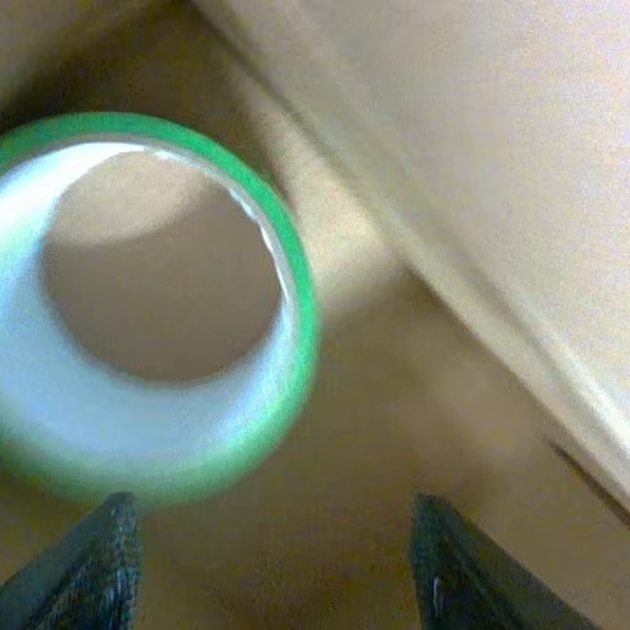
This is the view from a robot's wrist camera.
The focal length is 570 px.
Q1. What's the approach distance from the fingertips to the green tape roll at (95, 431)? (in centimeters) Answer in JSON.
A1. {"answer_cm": 7.1}

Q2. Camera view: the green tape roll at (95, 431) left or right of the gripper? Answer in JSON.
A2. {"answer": "left"}

